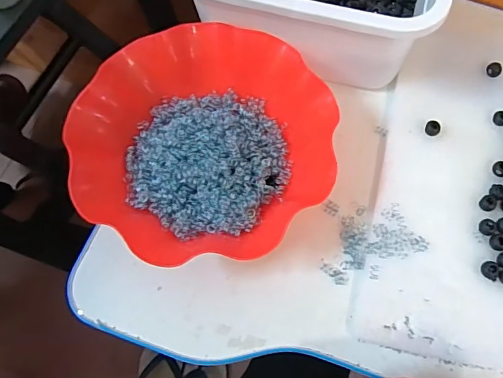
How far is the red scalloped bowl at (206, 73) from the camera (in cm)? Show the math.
Endpoints: (62, 136), (334, 136)
Actual span ≈ 25.1 cm
Apparent span = 334 - 62 = 272 px
Focal length ≈ 430 px
Depth = focal length × actual span / apparent span = 430 × 25.1 / 272 = 39.7 cm
